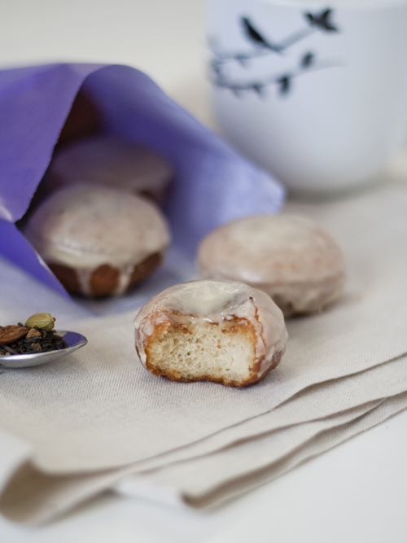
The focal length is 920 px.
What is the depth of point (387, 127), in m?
0.483
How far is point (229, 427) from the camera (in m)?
0.304
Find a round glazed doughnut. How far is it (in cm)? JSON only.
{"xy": [211, 334], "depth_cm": 32.5}
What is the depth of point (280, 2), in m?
0.438
